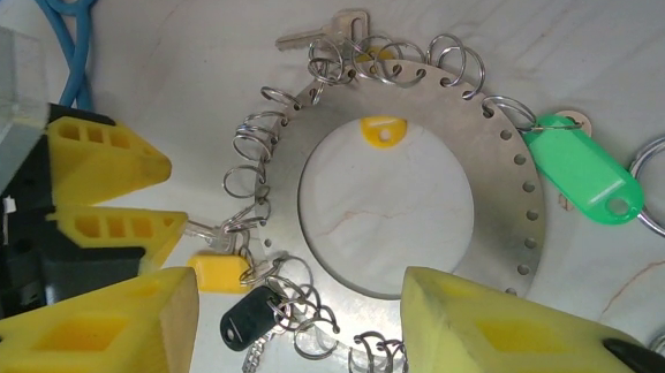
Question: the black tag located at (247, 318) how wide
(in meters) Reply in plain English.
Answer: The true width of the black tag located at (247, 318) is 0.022 meters.

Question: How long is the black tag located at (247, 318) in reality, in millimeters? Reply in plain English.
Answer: The estimate for the length of the black tag located at (247, 318) is 40 millimeters.

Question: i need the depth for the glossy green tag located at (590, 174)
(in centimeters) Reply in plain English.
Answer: Measured from the camera, the glossy green tag located at (590, 174) is 16.9 centimeters away.

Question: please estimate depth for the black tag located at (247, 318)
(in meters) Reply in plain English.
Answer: Measured from the camera, the black tag located at (247, 318) is 0.239 meters away.

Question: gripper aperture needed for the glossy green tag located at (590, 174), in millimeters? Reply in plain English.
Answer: The glossy green tag located at (590, 174) measures 22 millimeters across.

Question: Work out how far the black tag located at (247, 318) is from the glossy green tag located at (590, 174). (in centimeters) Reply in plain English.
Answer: The black tag located at (247, 318) and the glossy green tag located at (590, 174) are 17.4 centimeters apart.

